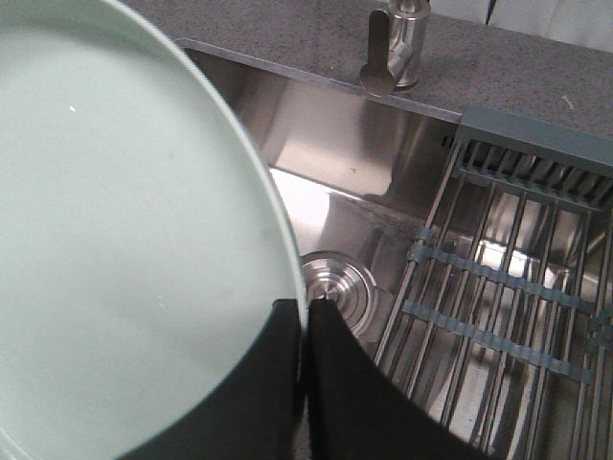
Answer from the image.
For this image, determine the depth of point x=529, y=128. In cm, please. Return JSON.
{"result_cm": 50.4}
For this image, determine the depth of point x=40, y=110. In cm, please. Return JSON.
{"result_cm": 15.2}
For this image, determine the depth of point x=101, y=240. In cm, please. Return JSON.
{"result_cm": 15.4}
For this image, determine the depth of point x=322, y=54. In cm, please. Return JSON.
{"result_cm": 59.6}
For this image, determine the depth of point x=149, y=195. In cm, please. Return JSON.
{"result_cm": 14.7}
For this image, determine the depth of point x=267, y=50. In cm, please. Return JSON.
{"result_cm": 60.4}
